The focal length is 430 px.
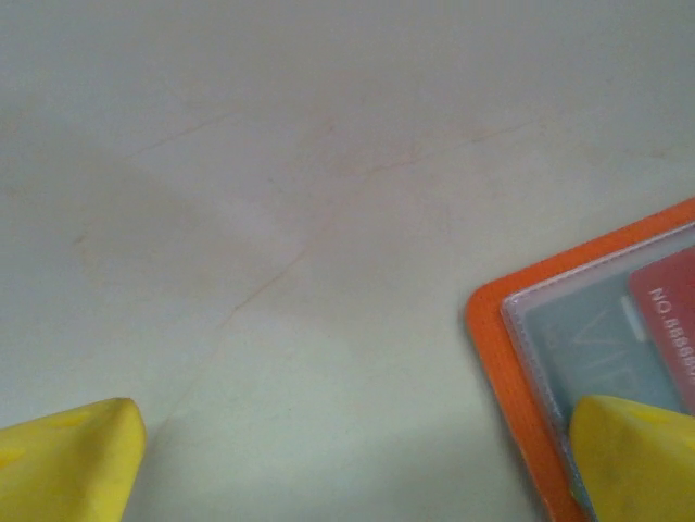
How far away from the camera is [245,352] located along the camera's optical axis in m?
0.107

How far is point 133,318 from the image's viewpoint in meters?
0.109

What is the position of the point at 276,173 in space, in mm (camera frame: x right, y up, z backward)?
(-18, 22, -109)

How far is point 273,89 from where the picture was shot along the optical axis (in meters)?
0.110

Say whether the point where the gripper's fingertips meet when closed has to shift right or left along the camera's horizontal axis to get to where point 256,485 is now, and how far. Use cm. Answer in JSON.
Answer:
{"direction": "left", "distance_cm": 2.4}

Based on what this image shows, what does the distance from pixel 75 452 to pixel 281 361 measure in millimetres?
46

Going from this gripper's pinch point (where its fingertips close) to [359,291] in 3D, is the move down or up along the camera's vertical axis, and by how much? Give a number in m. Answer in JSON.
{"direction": "up", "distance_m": 0.027}

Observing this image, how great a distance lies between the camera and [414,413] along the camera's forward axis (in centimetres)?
10.5

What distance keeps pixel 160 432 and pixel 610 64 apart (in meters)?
0.148

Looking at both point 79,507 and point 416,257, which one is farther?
point 416,257

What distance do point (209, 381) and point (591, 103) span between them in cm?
12.0

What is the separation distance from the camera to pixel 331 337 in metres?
0.107

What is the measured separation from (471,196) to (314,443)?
73mm

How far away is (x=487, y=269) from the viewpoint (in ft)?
0.349

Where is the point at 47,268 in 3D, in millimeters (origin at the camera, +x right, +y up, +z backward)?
(-78, -2, -110)

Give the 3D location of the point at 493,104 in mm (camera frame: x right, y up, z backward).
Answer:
(37, 40, -108)

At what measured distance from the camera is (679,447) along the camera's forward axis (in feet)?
0.219

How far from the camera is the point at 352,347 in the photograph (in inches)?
4.20

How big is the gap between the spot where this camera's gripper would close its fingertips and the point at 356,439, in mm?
15

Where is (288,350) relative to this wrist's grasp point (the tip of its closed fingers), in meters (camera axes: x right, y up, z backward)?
(-0.017, 0.012, -0.014)

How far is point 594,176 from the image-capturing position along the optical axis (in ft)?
0.349

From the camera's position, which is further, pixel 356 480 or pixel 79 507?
pixel 356 480

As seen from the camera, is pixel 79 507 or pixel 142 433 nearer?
pixel 79 507

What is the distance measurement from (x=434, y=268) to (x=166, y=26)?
0.311 feet

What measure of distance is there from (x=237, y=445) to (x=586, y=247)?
0.100 meters
